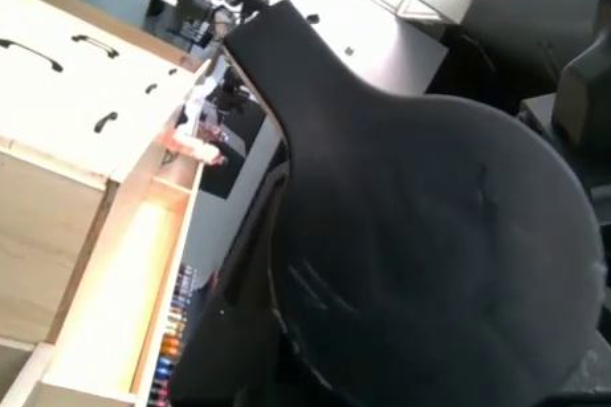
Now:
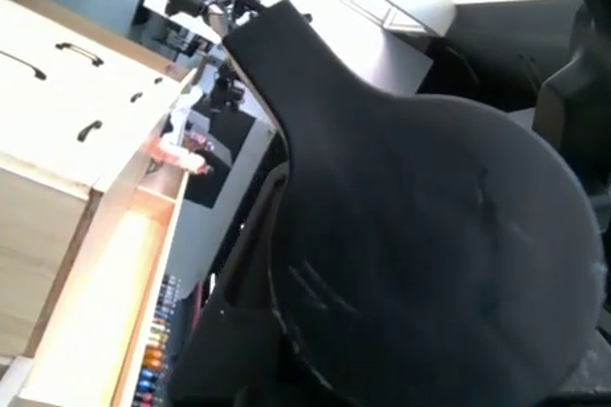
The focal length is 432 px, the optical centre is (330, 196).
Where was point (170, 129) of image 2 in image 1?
[184, 120]
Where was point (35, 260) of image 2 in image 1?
[54, 249]
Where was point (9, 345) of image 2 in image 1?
[32, 332]
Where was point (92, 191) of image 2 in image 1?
[108, 181]
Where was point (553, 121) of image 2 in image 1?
[574, 106]
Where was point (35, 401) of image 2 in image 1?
[57, 386]
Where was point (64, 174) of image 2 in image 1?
[80, 164]
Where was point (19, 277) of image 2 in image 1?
[39, 266]
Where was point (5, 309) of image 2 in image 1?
[27, 297]
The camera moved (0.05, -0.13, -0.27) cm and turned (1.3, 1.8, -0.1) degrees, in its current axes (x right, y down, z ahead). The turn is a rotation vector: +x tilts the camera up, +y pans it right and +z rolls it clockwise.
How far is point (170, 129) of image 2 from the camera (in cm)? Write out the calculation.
Match in image 1: (184, 120)
Lens distortion: small
With the camera's turn undone = (184, 120) rotated by (-1.3, -1.8, 0.1) degrees = (169, 129)
Disparity in x = 169 − 170 = -1 px, too small to triangulate
Depth by eye ≈ 139.0 cm
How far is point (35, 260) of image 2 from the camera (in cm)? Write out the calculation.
Match in image 1: (54, 249)
Lens distortion: small
With the camera's turn undone = (54, 249) rotated by (-1.3, -1.8, 0.1) degrees = (33, 260)
Disparity in x = 33 − 35 = -2 px, too small to triangulate
Depth by eye ≈ 65.9 cm
